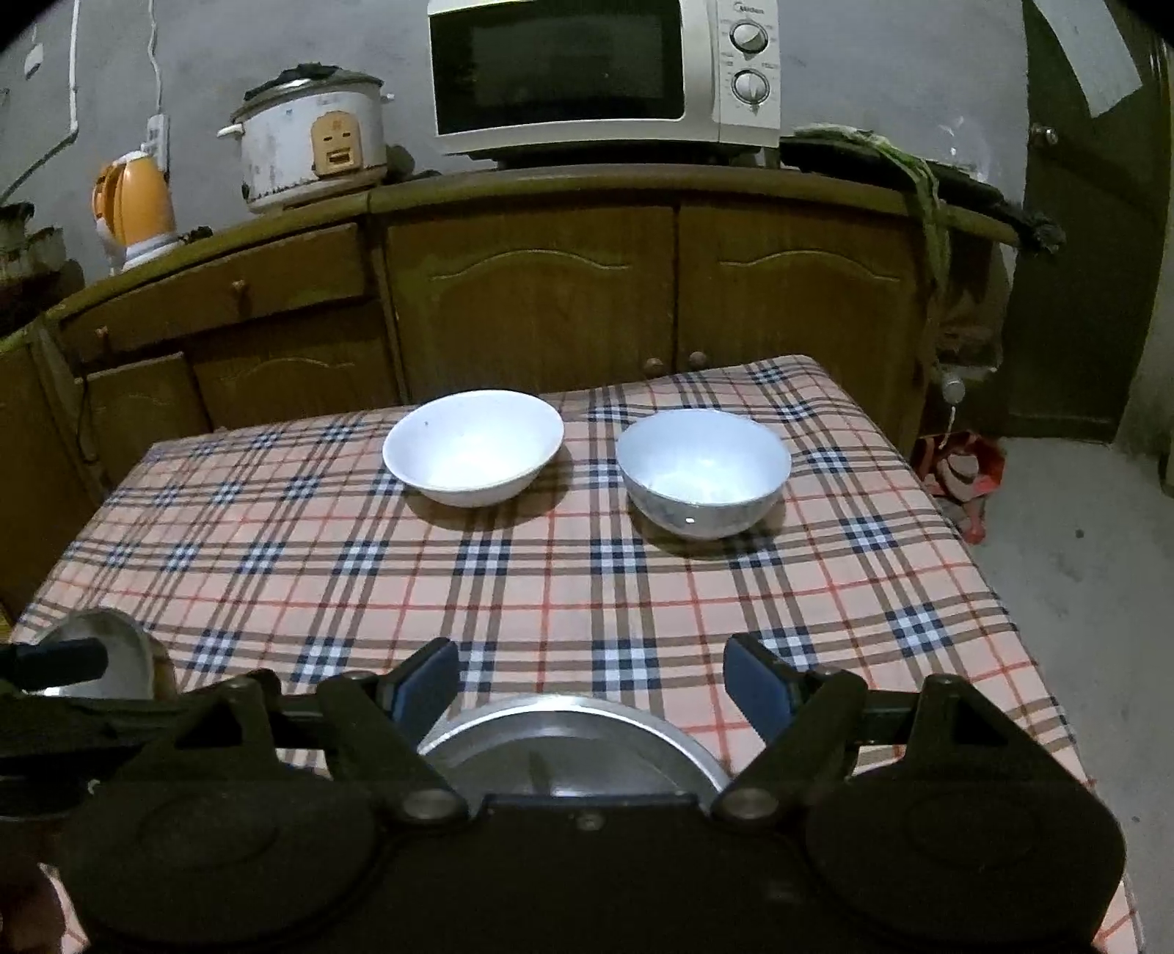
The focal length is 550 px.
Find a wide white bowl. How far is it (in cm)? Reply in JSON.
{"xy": [703, 475], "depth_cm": 44.6}
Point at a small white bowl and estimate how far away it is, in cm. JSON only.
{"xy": [470, 448], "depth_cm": 50.0}
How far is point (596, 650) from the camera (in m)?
0.339
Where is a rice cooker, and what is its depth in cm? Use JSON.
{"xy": [307, 130], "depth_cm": 63.0}
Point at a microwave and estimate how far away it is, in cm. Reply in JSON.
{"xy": [523, 74], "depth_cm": 54.4}
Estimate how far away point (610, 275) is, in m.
0.647
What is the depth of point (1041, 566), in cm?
96.4
